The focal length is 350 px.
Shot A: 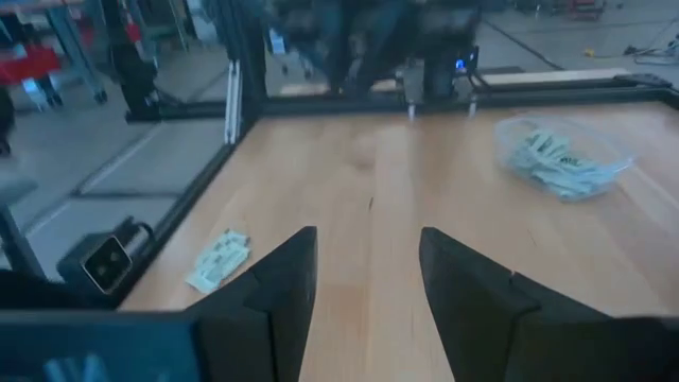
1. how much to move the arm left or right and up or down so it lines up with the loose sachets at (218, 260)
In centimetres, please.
left: 13.4 cm, down: 13.9 cm
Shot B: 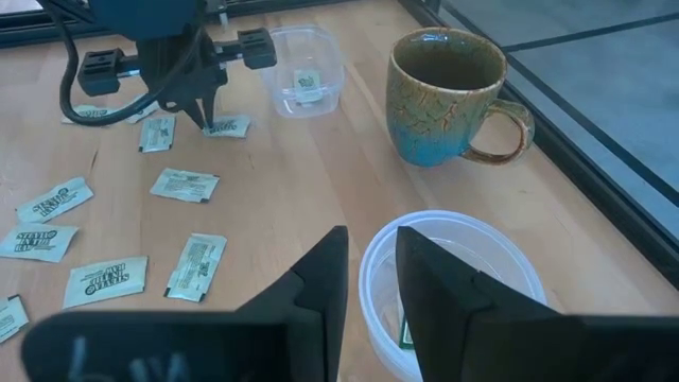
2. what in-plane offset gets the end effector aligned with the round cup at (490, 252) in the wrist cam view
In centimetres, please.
right: 9.0 cm, down: 6.2 cm
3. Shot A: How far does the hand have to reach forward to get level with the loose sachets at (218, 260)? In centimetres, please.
approximately 21.4 cm
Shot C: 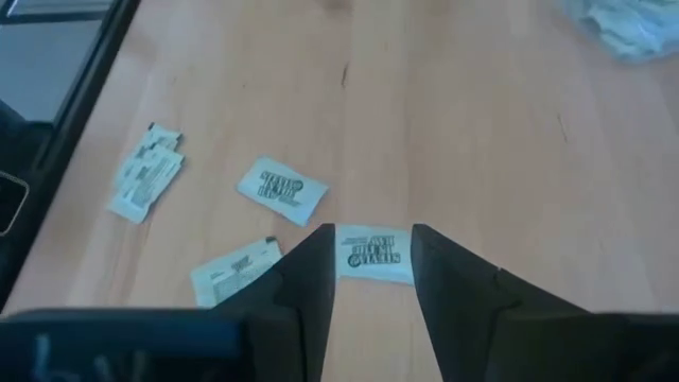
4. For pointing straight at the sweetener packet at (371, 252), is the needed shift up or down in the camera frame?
down
